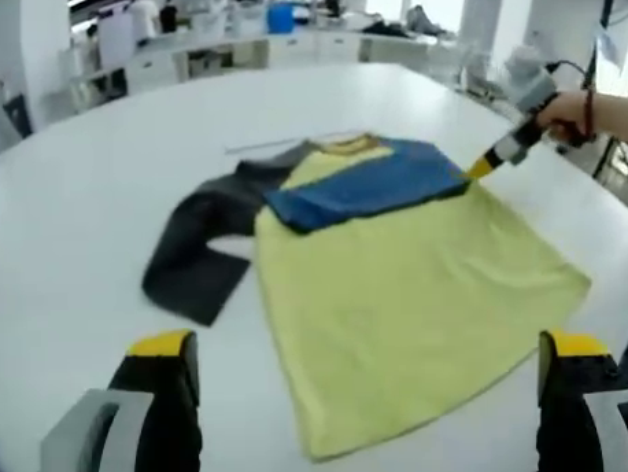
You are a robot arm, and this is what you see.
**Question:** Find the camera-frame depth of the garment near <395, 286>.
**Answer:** 0.272 meters

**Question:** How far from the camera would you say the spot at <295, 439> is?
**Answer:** 0.175 meters

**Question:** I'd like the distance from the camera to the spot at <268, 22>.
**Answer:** 1.903 meters

